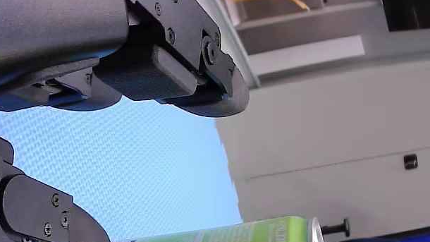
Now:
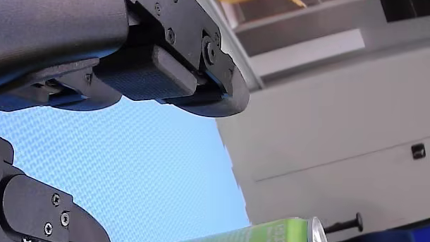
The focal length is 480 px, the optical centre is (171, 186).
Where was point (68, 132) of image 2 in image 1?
[76, 119]
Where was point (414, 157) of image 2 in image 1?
[406, 167]
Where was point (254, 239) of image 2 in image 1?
[257, 234]
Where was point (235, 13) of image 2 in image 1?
[238, 11]
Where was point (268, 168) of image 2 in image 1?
[259, 167]
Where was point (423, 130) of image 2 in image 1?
[418, 141]
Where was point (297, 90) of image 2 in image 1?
[294, 92]
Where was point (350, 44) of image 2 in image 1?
[350, 50]
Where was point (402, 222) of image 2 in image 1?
[389, 230]
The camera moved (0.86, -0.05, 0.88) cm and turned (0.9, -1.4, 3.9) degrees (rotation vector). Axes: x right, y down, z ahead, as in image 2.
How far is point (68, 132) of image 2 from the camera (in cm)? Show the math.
In image 1: (76, 119)
Lens distortion: small
Without the rotation = (76, 119) rotated by (-0.9, 1.4, -3.9) degrees = (84, 133)
Shift in x = 84 - 68 = 16 px
Pixels from centre = 84 - 171 = -87 px
Depth = (focal length * move right - pixels from centre * move ahead) / shift = (480 * 0.86 - (-87) * 0.88) / 16 = (412.8 - (-76.56)) / 16 = 489.36 / 16 = 30.6 cm
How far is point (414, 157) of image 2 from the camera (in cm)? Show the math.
In image 1: (406, 167)
Lens distortion: too large to triangulate
Estimated depth ~ 222.2 cm
